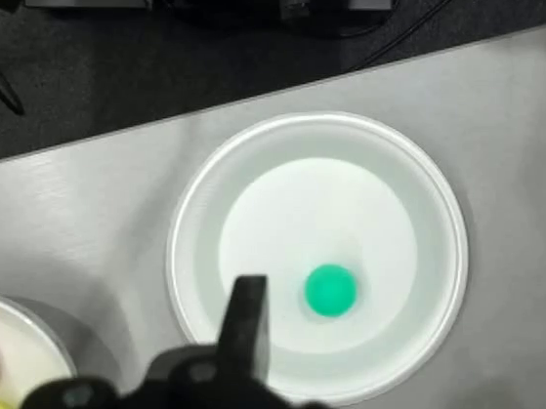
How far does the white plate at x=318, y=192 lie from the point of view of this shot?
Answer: ~0.550m
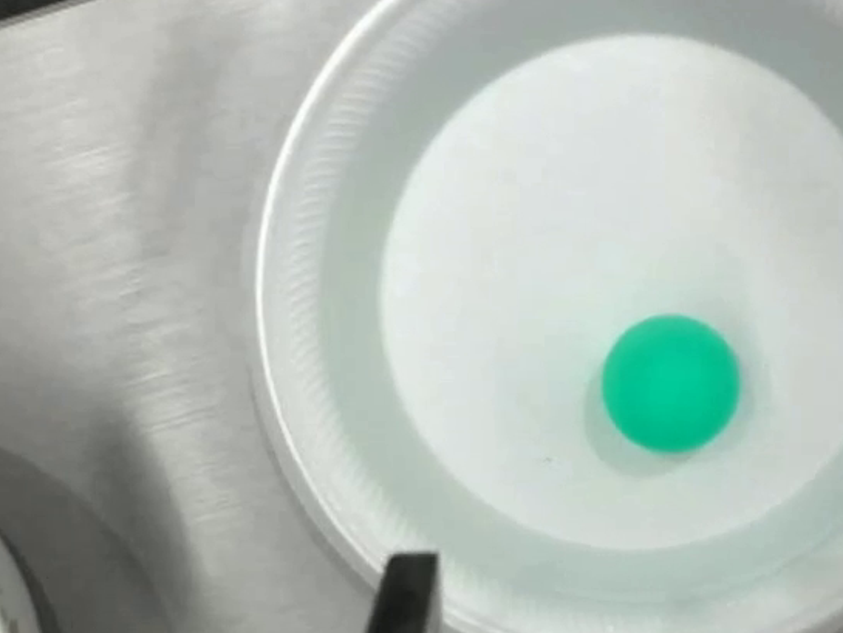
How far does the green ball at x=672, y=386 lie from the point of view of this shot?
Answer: ~0.313m
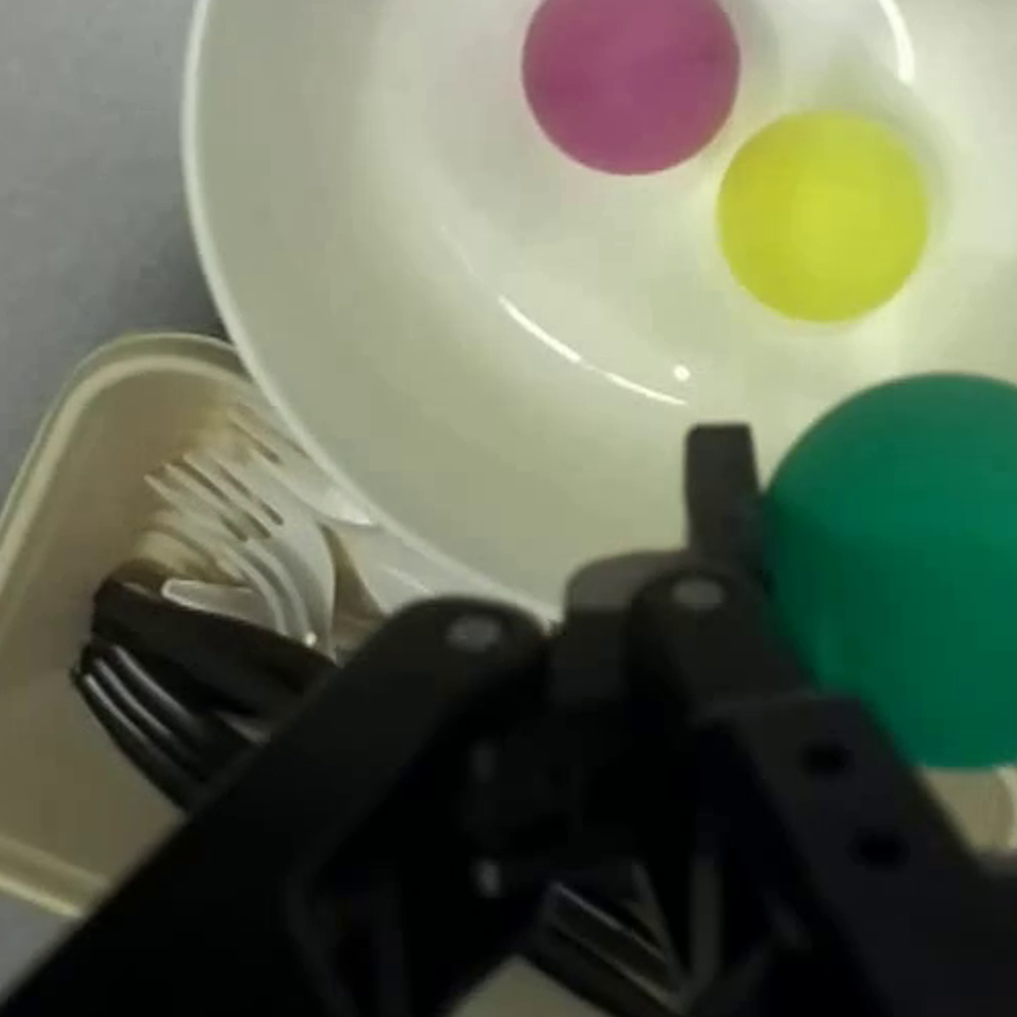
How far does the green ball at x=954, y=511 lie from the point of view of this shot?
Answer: ~0.142m
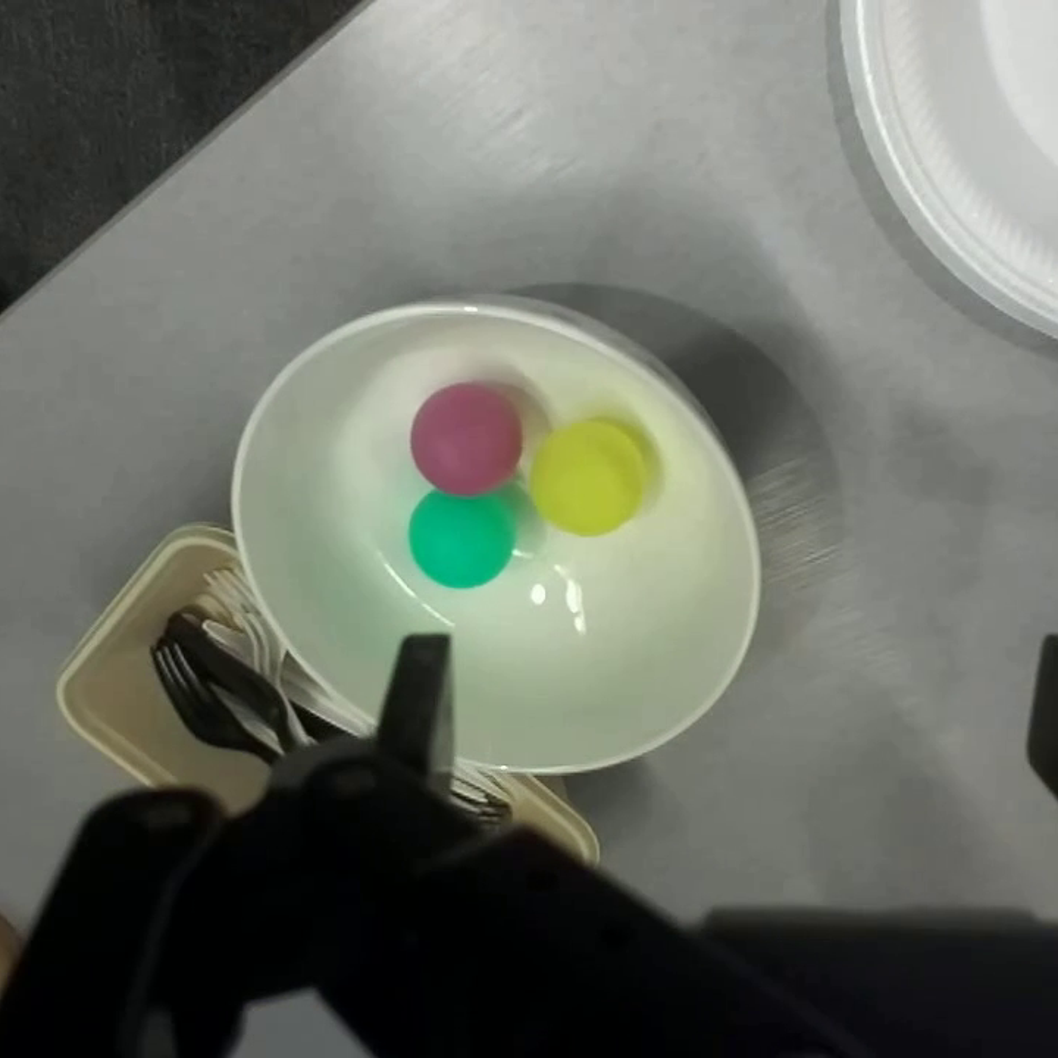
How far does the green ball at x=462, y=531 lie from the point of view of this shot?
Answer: ~0.385m
